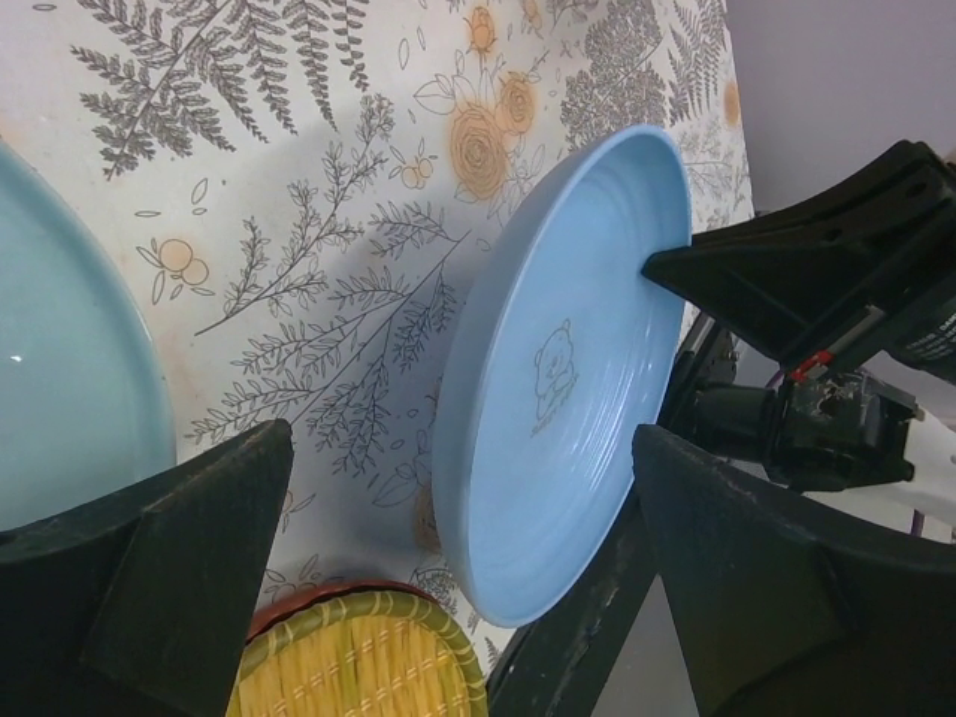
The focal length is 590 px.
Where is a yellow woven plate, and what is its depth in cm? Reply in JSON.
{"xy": [383, 653], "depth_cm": 23.7}
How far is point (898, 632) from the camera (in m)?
0.057
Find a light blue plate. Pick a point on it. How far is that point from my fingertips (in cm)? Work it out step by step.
Where the fingertips would meet: pixel (460, 435), depth ≈ 14.9 cm
Light blue plate: pixel (565, 336), depth ≈ 24.6 cm
Ahead = object depth − fingertip depth = 24.6 − 14.9 = 9.7 cm
Right of the fingertips ≈ 4.3 cm
Down from the fingertips ≈ -2.9 cm
Straight-line distance = √(ahead² + right² + down²) = √(9.7² + 4.3² + (-2.9)²) = 11.0 cm
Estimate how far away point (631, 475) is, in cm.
30.5
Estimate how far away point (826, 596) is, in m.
0.068
